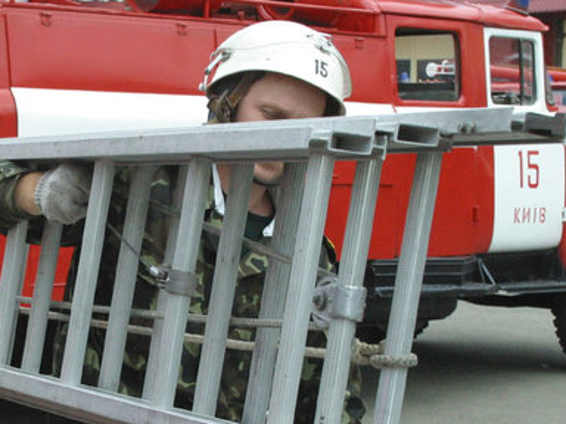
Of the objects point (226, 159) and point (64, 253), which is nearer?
point (226, 159)

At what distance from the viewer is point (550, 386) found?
326 inches

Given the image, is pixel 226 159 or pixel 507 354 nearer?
pixel 226 159

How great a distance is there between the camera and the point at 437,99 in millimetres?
7771

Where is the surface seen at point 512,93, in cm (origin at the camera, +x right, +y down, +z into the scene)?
(145, -75, 828)

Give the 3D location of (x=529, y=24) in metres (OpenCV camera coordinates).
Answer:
(1.57, -1.20, 8.37)

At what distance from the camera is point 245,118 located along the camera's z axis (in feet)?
8.55

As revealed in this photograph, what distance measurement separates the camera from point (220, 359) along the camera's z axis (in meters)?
2.19

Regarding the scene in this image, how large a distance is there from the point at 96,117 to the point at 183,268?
4.04 meters

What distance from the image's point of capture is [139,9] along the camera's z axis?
21.4ft

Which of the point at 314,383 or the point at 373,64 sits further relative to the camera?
the point at 373,64

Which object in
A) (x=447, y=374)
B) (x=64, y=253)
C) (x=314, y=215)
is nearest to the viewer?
(x=314, y=215)

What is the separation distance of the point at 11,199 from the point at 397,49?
5.30 meters

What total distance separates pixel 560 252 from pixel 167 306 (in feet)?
21.0

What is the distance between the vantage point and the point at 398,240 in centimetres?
726

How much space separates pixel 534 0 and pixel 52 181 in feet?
125

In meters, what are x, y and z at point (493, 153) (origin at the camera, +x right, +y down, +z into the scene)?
(1.25, -0.35, 7.78)

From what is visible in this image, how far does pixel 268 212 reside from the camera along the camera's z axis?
265 centimetres

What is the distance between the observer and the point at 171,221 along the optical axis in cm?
241

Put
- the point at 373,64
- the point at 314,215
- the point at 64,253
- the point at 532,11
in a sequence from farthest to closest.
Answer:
the point at 532,11
the point at 373,64
the point at 64,253
the point at 314,215

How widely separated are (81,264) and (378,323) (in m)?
5.13

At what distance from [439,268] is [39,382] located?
209 inches

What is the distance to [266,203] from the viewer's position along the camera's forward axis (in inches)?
104
